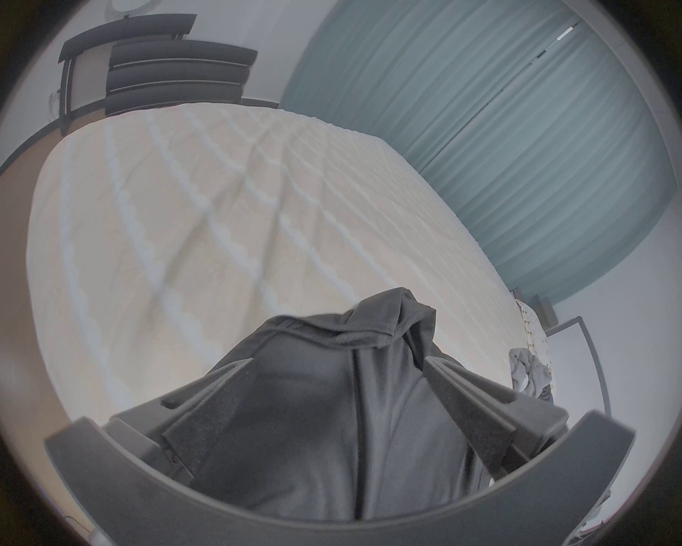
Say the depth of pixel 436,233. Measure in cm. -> 52.3 centimetres.
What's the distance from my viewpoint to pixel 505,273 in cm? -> 120.9 centimetres.
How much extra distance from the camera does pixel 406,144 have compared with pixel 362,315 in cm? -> 96.3 centimetres.
